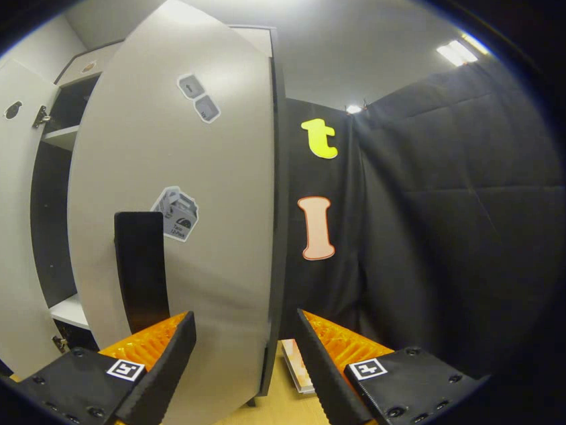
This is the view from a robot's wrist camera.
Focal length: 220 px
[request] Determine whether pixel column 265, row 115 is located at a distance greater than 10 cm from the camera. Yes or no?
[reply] yes
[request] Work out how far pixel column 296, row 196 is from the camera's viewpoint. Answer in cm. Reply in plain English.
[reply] Pixel column 296, row 196 has a depth from the camera of 96.9 cm.
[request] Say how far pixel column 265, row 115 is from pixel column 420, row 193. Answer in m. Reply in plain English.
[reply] The distance separating pixel column 265, row 115 and pixel column 420, row 193 is roughly 0.770 m.
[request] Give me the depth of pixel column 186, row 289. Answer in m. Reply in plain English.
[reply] The camera is separated from pixel column 186, row 289 by 0.240 m.
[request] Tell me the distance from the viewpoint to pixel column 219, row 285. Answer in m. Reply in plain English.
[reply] In camera coordinates, pixel column 219, row 285 has a depth of 0.260 m.
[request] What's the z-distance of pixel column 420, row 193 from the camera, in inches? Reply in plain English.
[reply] Pixel column 420, row 193 lies at roughly 29.9 in from the camera.
